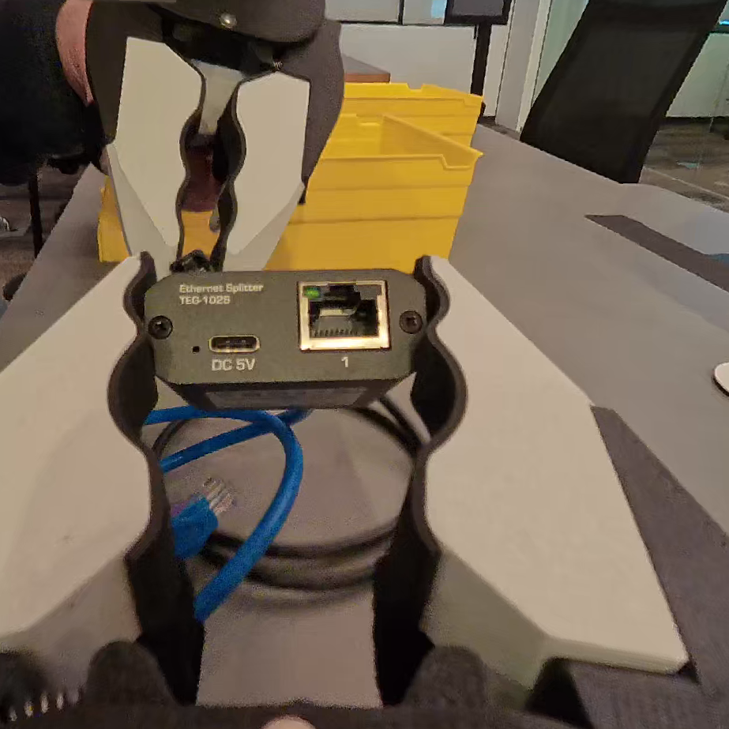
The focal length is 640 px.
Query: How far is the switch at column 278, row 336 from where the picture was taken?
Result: I'd estimate 11.6 cm.
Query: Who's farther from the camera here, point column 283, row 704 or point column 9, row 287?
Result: Looks like point column 9, row 287.
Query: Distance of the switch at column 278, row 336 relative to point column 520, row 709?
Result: 6.8 cm
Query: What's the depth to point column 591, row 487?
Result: The depth is 8.4 cm.
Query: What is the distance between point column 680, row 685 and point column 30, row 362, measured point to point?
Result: Best guess: 9.0 cm.
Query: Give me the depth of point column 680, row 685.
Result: It's about 6.5 cm away.
